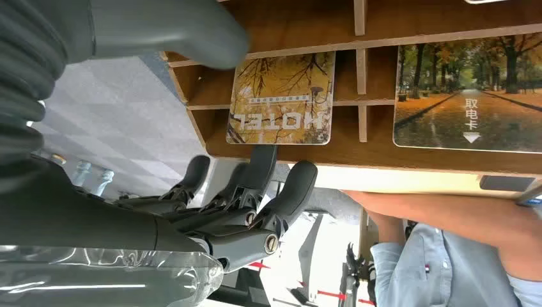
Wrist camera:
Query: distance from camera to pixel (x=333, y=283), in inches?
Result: 54.0 in
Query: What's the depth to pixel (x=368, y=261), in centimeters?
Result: 103.2 cm
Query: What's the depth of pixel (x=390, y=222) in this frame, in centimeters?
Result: 57.2 cm
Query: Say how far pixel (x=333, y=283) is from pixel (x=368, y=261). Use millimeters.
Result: 415 mm
